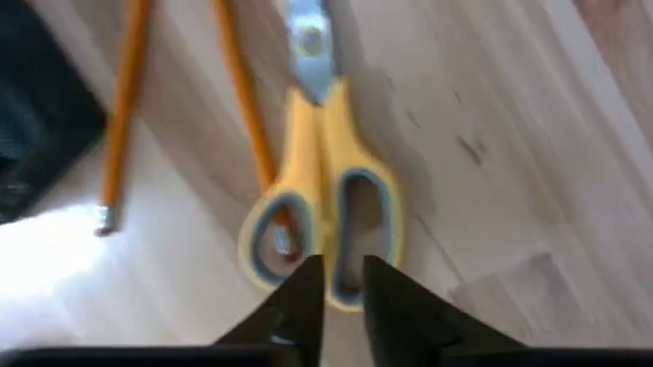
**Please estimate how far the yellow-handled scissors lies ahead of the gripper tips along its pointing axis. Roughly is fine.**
5 cm

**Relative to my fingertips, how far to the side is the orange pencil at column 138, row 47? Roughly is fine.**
9 cm left

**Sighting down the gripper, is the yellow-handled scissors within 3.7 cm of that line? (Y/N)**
Y

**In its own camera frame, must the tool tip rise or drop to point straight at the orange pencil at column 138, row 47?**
up

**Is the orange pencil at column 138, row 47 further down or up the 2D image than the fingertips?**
up

